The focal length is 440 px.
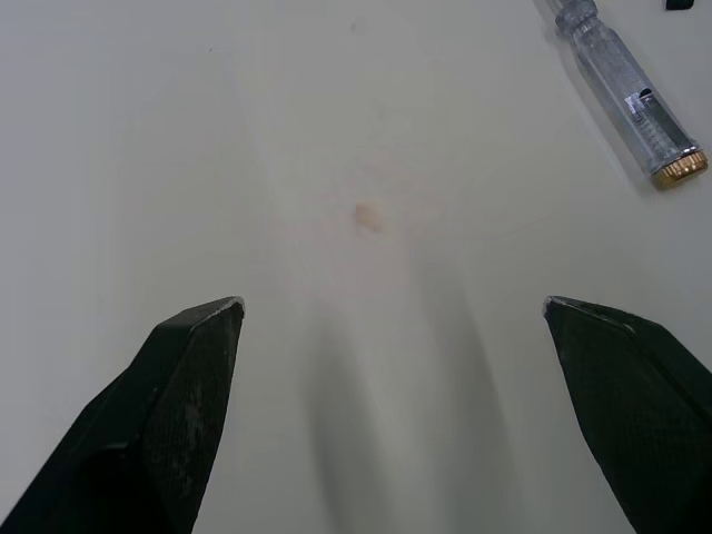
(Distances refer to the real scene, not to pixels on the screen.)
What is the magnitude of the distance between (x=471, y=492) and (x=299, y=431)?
50 mm

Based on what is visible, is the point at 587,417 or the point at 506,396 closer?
the point at 587,417

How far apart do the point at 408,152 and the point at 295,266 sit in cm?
5.3

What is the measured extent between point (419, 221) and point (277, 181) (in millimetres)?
51

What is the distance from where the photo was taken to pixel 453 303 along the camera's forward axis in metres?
0.132

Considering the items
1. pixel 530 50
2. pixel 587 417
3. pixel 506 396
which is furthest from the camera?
pixel 530 50

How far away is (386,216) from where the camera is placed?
0.463 feet

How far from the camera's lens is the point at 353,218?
0.468 feet

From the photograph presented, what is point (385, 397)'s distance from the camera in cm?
12.8

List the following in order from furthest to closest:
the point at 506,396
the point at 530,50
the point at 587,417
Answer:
the point at 530,50
the point at 506,396
the point at 587,417

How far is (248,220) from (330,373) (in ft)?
0.191

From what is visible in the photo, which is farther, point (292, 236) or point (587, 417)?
point (292, 236)

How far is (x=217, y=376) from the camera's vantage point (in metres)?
0.083

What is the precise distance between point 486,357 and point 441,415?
0.021 meters

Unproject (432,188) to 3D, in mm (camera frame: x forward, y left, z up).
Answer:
(140, -23, 26)

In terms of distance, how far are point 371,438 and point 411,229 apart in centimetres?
6.4

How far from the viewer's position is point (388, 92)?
150 mm

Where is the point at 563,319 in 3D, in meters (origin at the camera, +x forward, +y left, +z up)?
(0.093, -0.043, -0.011)

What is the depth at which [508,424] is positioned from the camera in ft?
0.394

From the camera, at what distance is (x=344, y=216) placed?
0.471ft

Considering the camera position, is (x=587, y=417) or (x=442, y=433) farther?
(x=442, y=433)

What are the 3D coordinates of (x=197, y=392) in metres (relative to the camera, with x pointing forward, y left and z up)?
(0.072, 0.027, -0.020)

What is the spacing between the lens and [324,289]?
0.455 feet
